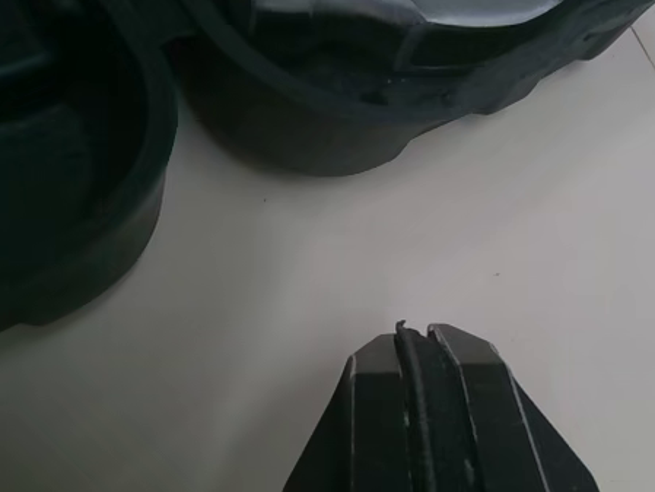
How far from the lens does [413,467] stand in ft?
0.19

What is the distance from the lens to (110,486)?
0.311 ft

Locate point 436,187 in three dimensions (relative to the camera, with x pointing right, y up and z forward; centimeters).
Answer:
(2.7, 1.4, 13.9)

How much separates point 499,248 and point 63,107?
0.10m

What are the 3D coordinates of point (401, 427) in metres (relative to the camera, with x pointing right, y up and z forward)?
(0.008, -0.020, 0.063)

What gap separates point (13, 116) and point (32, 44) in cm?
1.3

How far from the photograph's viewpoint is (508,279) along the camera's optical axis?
0.13 metres

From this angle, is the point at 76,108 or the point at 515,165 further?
the point at 515,165

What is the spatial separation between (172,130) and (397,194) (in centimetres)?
5.9

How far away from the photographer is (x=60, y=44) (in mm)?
105

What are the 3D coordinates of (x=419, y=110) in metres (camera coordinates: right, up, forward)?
(0.017, 0.025, 0.108)

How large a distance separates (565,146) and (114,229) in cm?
12.4

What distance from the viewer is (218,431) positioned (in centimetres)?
10.2

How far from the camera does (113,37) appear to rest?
0.10m

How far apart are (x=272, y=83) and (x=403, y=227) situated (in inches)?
1.87

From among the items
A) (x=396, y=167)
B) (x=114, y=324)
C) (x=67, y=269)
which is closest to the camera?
(x=67, y=269)

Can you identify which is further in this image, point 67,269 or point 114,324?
point 114,324

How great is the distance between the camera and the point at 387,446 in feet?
0.20

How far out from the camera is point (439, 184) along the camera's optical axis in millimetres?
140

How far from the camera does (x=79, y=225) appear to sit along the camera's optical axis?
82mm

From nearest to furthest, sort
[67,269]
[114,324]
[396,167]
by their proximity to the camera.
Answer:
[67,269] → [114,324] → [396,167]
